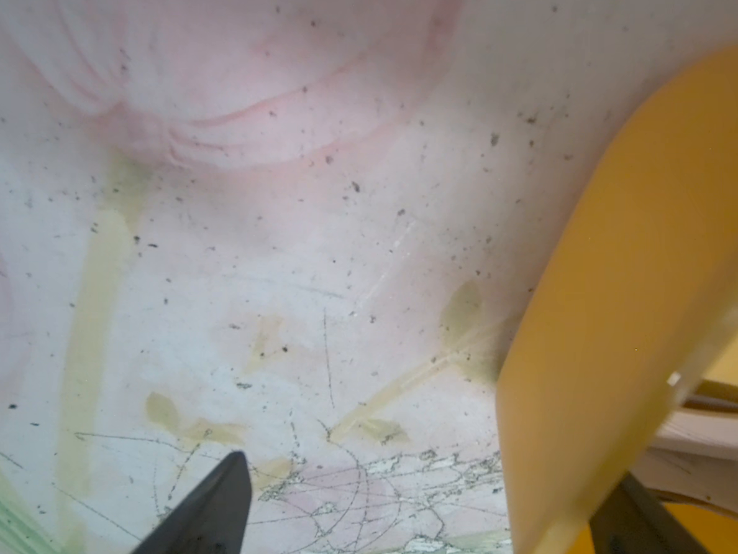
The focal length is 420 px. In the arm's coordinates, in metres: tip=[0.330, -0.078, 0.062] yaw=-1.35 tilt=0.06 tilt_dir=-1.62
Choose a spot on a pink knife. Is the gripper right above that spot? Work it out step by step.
Pink knife: pixel (713, 441)
Spot straight below the gripper: (413, 334)
Gap right in the image ≈ 0.106 m
Gap up in the image ≈ -0.039 m
Image right, in the arm's axes = (cos(yaw), sin(yaw)) = (cos(-1.35), sin(-1.35)) = (0.219, -0.976)
Image up, in the arm's axes = (-sin(yaw), cos(yaw)) = (0.976, 0.219)
Move = gap right × image right + gap up × image up = 0.106 × (0.219, -0.976) + (-0.039) × (0.976, 0.219) = (-0.015, -0.112) m
Goal = tip + move = (0.330, -0.078) + (-0.015, -0.112) = (0.315, -0.190) m
Length of the move = √((-0.015)² + (-0.112)²) = 0.113 m
Lined up (within 0.02 m)? 0.113 ≥ 0.02, so no
